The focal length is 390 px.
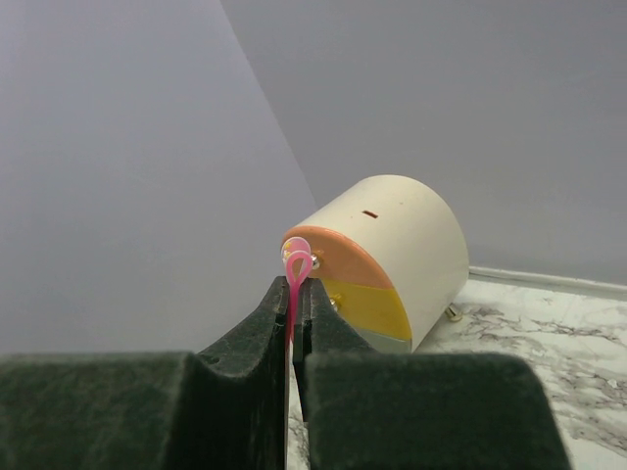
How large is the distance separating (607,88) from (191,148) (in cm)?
66.6

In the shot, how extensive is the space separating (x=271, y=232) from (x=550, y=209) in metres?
0.550

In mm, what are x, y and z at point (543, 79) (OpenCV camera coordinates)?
(289, -199, 484)

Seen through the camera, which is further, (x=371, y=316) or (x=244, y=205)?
(x=244, y=205)

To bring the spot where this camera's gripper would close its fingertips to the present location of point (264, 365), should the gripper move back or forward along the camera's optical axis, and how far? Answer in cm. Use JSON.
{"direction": "back", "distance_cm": 7.9}

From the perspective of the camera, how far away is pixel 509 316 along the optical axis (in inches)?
22.79

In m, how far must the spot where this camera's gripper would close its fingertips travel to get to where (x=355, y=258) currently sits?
0.326

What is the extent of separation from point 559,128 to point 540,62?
90mm

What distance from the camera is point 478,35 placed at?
507 millimetres

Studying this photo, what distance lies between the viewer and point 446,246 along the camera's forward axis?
0.527 meters

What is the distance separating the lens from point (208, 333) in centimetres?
79.6

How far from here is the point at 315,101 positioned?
2.539ft

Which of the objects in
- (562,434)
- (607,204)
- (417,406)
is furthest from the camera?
(607,204)

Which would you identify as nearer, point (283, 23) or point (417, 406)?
point (417, 406)

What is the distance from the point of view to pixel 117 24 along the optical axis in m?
0.665

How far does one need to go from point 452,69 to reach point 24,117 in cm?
65.0

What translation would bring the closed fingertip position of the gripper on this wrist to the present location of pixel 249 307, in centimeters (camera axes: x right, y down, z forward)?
(-14.0, 14.0, 70.7)

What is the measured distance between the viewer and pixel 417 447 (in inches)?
1.19

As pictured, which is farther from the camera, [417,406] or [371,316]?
[371,316]

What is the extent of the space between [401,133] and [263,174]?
33.0 cm

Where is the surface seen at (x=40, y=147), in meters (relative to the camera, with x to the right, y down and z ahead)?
(-0.435, -0.142, 0.603)

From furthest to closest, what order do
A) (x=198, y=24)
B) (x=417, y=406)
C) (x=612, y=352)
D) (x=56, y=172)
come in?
(x=198, y=24)
(x=56, y=172)
(x=612, y=352)
(x=417, y=406)

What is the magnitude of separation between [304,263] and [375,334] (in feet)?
1.338

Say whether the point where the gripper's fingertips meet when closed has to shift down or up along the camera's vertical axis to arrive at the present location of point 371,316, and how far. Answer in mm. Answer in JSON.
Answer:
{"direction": "down", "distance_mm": 87}

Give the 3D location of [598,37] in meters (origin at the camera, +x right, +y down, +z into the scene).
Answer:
(0.315, -0.222, 0.425)

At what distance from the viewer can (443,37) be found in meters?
0.538

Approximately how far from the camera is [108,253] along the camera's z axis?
0.672 m
